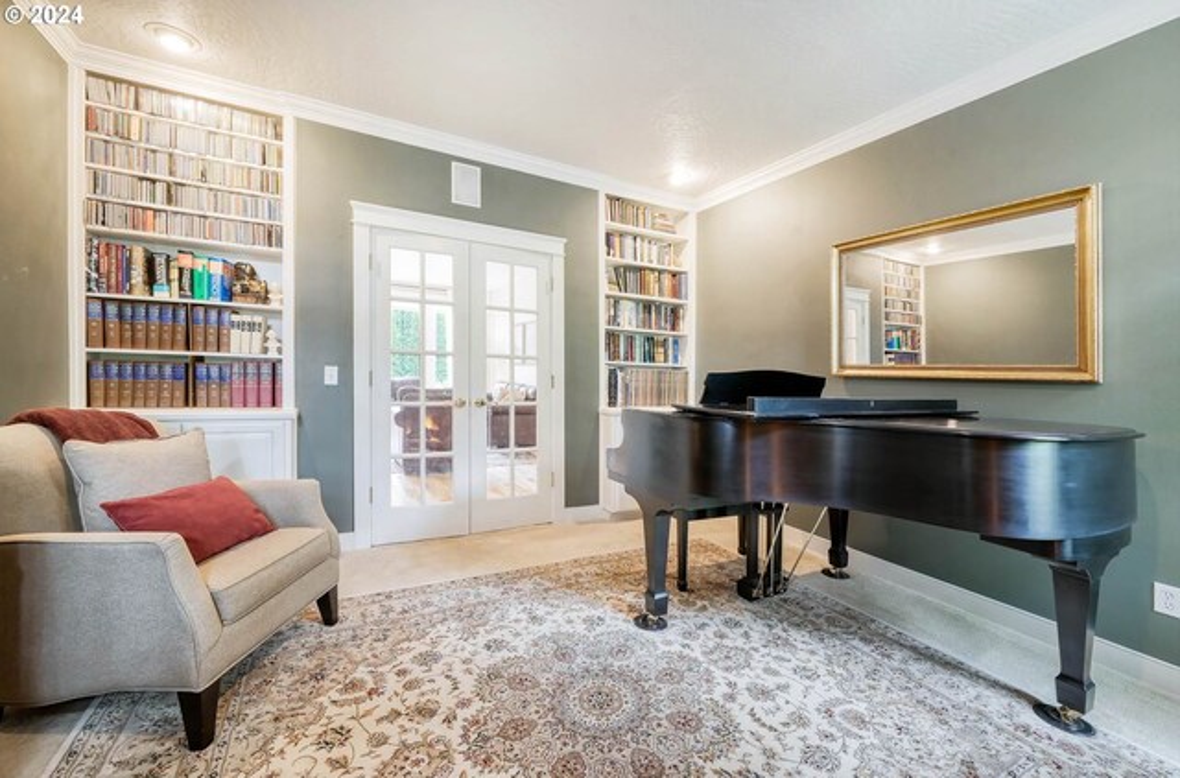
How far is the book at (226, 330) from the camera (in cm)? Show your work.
Endpoints: (225, 309), (225, 352)
Actual size ≈ 23.4 cm
Size in pixels = 352 − 309 = 43 px
Focal length ≈ 500 px
Depth = focal length × actual size ÷ size in pixels = 500 × 23.4 ÷ 43 = 272.1 cm
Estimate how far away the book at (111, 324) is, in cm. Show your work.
Endpoints: (112, 300), (112, 348)
Actual size ≈ 23.6 cm
Size in pixels = 348 − 300 = 48 px
Depth = focal length × actual size ÷ size in pixels = 500 × 23.6 ÷ 48 = 245.8 cm
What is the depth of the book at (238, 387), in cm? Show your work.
Endpoints: (237, 361), (237, 407)
Actual size ≈ 25.3 cm
Size in pixels = 407 − 361 = 46 px
Depth = focal length × actual size ÷ size in pixels = 500 × 25.3 ÷ 46 = 275.0 cm
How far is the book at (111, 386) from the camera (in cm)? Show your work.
Endpoints: (111, 360), (110, 407)
Actual size ≈ 23.2 cm
Size in pixels = √((111 − 110)² + (407 − 360)²) = 47 px
Depth = focal length × actual size ÷ size in pixels = 500 × 23.2 ÷ 47 = 246.8 cm
